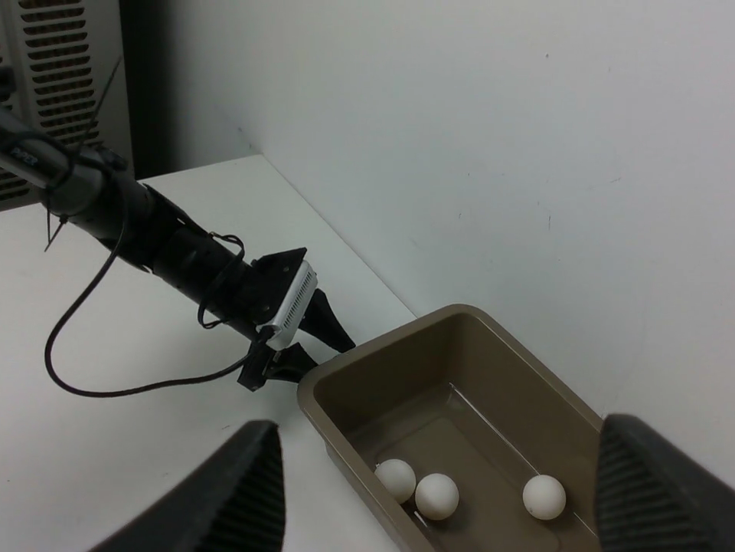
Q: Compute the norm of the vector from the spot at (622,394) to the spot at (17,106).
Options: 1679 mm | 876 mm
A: 876 mm
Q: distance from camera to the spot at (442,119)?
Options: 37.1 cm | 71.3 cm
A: 71.3 cm
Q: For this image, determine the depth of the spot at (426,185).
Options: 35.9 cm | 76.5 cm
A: 76.5 cm
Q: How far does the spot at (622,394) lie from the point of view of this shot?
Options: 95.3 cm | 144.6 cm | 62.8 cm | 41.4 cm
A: 62.8 cm
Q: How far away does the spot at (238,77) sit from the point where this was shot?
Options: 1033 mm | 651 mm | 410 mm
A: 1033 mm
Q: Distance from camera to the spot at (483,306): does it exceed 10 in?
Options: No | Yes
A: Yes
